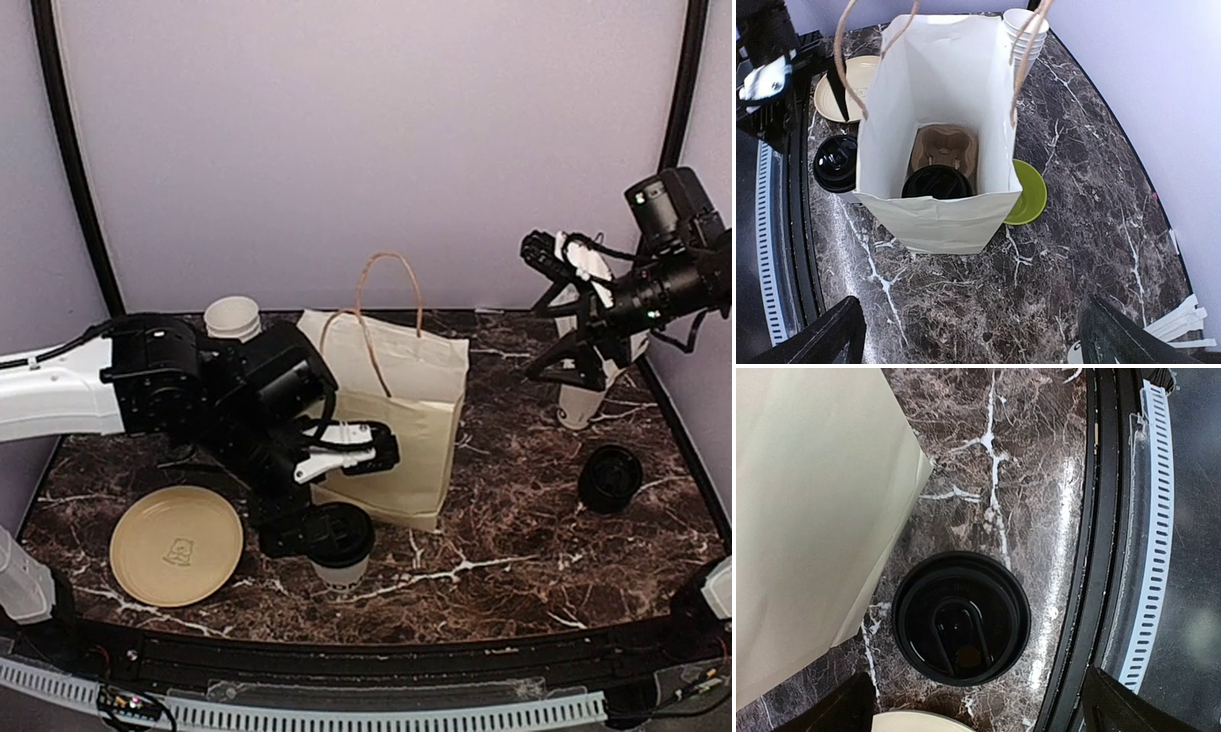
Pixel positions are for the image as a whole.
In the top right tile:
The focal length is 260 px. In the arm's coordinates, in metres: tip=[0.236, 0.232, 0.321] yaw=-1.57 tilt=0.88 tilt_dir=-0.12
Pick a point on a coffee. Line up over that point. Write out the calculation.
Coffee: pixel (834, 163)
Where the gripper would land: (943, 299)
Gap right in the picture ≈ -0.158 m
Gap up in the picture ≈ 0.163 m
Picture right, in the arm's axes = (cos(yaw), sin(yaw)) = (cos(-1.57), sin(-1.57)) = (0.001, -1.000)
Picture up, in the arm's axes = (-sin(yaw), cos(yaw)) = (1.000, 0.001)
Move = gap right · picture right + gap up · picture up = -0.158 · (0.001, -1.000) + 0.163 · (1.000, 0.001) = (0.163, 0.158) m
Target = tip + move = (0.236, 0.232) + (0.163, 0.158) = (0.399, 0.390) m
Distance to move = √(0.163² + 0.158²) = 0.227 m
Lined up to begin with (within 0.02 m)? 0.227 ≥ 0.02, so no
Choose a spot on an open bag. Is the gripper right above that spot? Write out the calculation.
Open bag: pixel (934, 135)
Where the gripper would land: (943, 299)
Gap right in the picture ≈ -0.027 m
Gap up in the picture ≈ 0.268 m
Picture right, in the arm's axes = (cos(yaw), sin(yaw)) = (cos(-1.57), sin(-1.57)) = (0.001, -1.000)
Picture up, in the arm's axes = (-sin(yaw), cos(yaw)) = (1.000, 0.001)
Move = gap right · picture right + gap up · picture up = -0.027 · (0.001, -1.000) + 0.268 · (1.000, 0.001) = (0.268, 0.027) m
Target = tip + move = (0.236, 0.232) + (0.268, 0.027) = (0.504, 0.259) m
Distance to move = √(0.268² + 0.027²) = 0.269 m
Lined up (within 0.02 m)? 0.269 ≥ 0.02, so no
